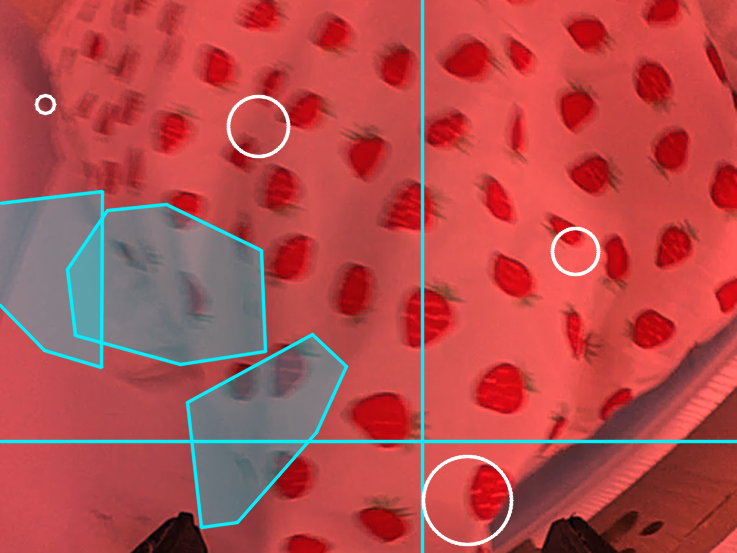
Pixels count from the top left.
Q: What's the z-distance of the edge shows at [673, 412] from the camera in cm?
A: 20.1
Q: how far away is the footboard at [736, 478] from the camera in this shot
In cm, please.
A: 15.6
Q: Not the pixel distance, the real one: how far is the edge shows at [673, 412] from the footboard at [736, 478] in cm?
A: 4.8
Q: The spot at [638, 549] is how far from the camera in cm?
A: 16.8
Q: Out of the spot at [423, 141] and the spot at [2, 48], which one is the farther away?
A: spot at [2, 48]
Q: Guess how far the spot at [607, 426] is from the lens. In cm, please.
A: 20.1
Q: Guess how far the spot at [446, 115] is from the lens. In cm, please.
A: 18.7
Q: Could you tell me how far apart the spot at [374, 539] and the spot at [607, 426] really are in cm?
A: 10.9
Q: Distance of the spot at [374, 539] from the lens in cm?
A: 16.9
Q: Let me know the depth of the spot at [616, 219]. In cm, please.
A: 19.5
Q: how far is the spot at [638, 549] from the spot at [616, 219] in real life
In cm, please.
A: 13.4
